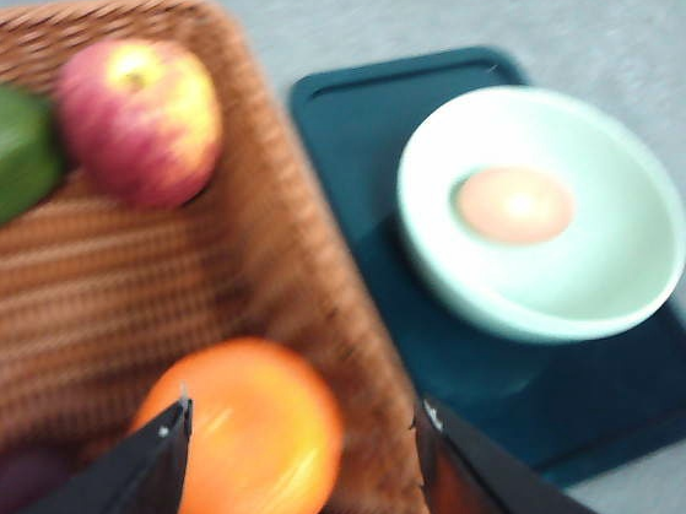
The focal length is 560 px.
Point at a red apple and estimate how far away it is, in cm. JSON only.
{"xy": [139, 108], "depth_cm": 23.5}
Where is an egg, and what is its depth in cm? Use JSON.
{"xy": [512, 204], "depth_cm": 32.0}
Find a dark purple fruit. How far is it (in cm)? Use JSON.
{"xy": [5, 483], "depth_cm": 17.7}
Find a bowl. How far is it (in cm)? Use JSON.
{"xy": [585, 283], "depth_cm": 30.3}
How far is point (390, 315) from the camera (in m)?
0.30
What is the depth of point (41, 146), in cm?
25.3
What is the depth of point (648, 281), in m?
0.28
